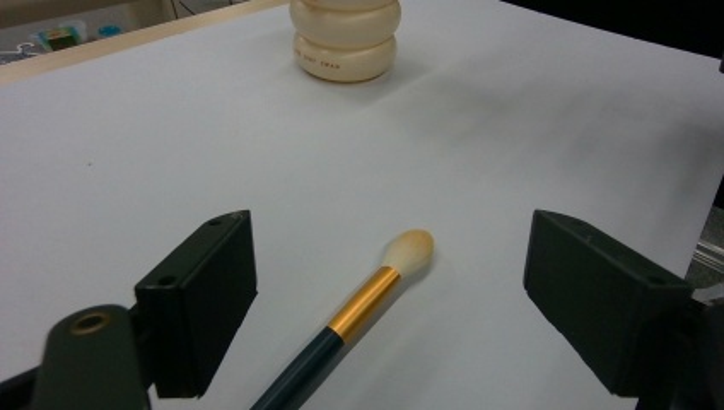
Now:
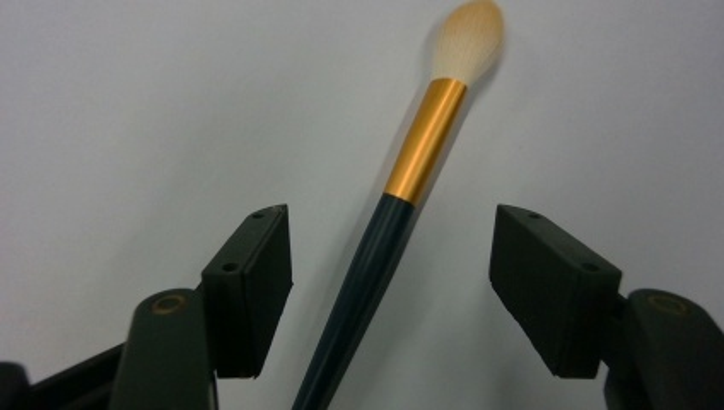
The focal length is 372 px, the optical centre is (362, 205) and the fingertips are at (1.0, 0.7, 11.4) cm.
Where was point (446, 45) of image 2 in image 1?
[394, 248]
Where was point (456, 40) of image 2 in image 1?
[401, 246]
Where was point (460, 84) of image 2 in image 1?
[396, 272]
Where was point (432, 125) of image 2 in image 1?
[371, 293]
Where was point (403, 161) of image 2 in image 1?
[345, 311]
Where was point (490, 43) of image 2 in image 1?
[421, 253]
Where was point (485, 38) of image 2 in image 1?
[419, 250]
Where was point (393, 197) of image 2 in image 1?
[331, 330]
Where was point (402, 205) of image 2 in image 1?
[335, 338]
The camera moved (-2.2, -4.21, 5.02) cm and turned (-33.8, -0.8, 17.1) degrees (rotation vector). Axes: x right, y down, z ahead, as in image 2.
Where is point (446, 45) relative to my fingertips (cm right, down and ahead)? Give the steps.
Same point in image 1: (394, 248)
Lens distortion: small
Without the rotation = (394, 248) rotated by (33.8, 0.8, -17.1) degrees = (380, 3)
Disparity in x = 380 − 446 = -66 px
Pixels from centre = 380 − 362 = 18 px
Depth = (focal length × move right − pixels from centre × move ahead) ÷ disparity = (372 × (-2.2) − 18 × 5.02) ÷ (-66) = (-818.4 − 90.36) ÷ (-66) = -908.76 ÷ (-66) = 13.8 cm
Right of the camera = (x − centre x) × depth ÷ focal length = (446 − 362) × 13.8 ÷ 372 = 3.1 cm
Down from the camera = (y − centre y) × depth ÷ focal length = (45 − 205) × 13.8 ÷ 372 = -5.9 cm
Offset = (right, down, depth) − fingertips = (3.1, -5.9, 13.8) − (1.0, 0.7, 11.4) = (2.1, -6.6, 2.4) cm
Would closing now pinch that exact spot? no
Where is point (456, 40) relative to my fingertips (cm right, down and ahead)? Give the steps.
Same point in image 1: (401, 246)
Lens distortion: small
Without the rotation = (401, 246) rotated by (33.8, 0.8, -17.1) degrees = (387, -2)
Disparity in x = 387 − 456 = -69 px
Pixels from centre = 387 − 362 = 25 px
Depth = (focal length × move right − pixels from centre × move ahead) ÷ disparity = (372 × (-2.2) − 25 × 5.02) ÷ (-69) = (-818.4 − 125.5) ÷ (-69) = -943.9 ÷ (-69) = 13.7 cm
Right of the camera = (x − centre x) × depth ÷ focal length = (456 − 362) × 13.7 ÷ 372 = 3.5 cm
Down from the camera = (y − centre y) × depth ÷ focal length = (40 − 205) × 13.7 ÷ 372 = -6.1 cm
Offset = (right, down, depth) − fingertips = (3.5, -6.1, 13.7) − (1.0, 0.7, 11.4) = (2.5, -6.8, 2.3) cm
Would closing now pinch that exact spot? no
